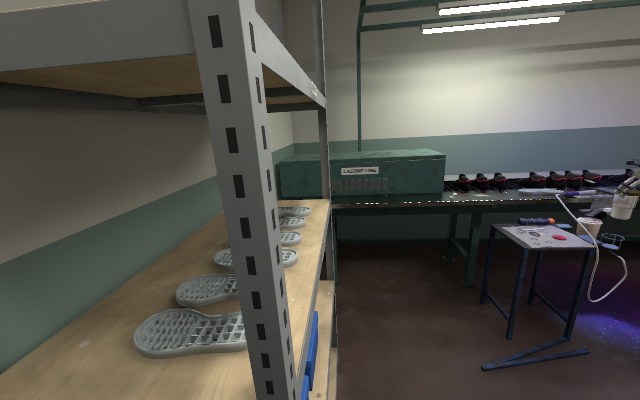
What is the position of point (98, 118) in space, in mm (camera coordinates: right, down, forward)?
(-473, -174, 543)

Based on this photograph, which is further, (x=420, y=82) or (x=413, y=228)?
(x=413, y=228)

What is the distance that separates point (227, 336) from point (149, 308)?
0.205 metres

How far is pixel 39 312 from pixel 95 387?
7.82 inches

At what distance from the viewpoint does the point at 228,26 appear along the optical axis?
18.1 cm

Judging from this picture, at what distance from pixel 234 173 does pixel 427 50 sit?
8.567 feet

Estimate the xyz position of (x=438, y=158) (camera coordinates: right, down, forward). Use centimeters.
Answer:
(80.5, -28.2, 172.8)

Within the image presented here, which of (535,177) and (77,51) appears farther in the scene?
(535,177)

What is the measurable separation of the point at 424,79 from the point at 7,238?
265.3 centimetres

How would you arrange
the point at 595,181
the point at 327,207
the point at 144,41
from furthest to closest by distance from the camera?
the point at 595,181, the point at 327,207, the point at 144,41

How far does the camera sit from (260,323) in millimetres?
256

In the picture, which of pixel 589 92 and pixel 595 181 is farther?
pixel 589 92

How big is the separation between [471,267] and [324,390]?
5.367 feet

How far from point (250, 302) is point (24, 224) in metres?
0.448

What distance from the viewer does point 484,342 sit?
148.4 centimetres

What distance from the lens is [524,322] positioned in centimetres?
160.8

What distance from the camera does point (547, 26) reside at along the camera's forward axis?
2.111m

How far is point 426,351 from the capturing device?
4.753 ft

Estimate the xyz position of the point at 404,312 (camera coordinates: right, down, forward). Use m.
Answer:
(0.581, 0.774, 1.750)

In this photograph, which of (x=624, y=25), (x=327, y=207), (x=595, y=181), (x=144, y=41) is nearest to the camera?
(x=144, y=41)

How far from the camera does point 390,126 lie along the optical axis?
8.039 ft

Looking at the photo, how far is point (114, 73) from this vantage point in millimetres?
375

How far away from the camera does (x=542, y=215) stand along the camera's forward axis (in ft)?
8.411
